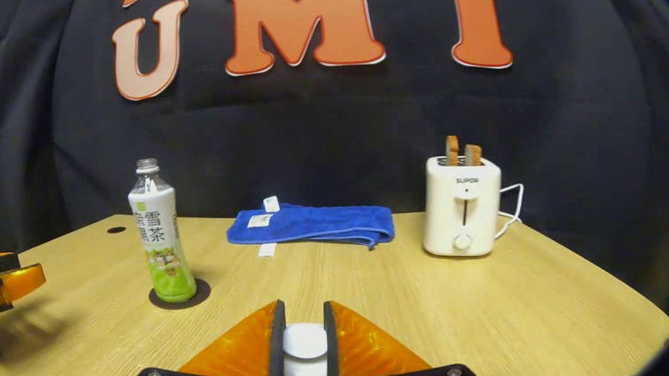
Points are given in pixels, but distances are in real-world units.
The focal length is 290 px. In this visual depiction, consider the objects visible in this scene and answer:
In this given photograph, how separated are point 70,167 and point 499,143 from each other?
1.390 metres

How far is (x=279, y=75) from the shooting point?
0.638 metres

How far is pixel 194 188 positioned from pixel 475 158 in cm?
71.7

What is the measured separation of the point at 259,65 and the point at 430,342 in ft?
2.329

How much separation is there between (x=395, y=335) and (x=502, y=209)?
54.3cm

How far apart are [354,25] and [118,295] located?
2.534 feet

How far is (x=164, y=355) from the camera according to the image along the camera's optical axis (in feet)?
0.697

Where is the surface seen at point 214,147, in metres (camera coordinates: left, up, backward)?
(0.318, 0.123, -0.715)

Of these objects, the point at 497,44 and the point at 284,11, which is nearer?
the point at 497,44

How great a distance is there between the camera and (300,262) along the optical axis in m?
0.478

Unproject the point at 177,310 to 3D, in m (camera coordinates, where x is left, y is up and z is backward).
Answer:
(0.200, -0.188, -0.308)

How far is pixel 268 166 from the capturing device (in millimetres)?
720

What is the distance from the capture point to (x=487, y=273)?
38.0 centimetres

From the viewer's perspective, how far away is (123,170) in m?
0.737

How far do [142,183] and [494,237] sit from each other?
0.525m

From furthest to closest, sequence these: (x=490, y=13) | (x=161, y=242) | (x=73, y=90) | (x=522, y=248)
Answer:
(x=73, y=90) → (x=490, y=13) → (x=522, y=248) → (x=161, y=242)

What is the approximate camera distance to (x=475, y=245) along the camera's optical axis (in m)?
0.426

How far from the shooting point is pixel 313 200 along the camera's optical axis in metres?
0.736

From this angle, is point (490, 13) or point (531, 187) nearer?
point (490, 13)

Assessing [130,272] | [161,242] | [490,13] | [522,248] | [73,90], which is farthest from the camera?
[73,90]

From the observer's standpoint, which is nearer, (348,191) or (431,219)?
(431,219)

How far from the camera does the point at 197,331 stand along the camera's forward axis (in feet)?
0.881

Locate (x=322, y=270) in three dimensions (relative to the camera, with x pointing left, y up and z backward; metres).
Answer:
(0.017, -0.151, -0.448)
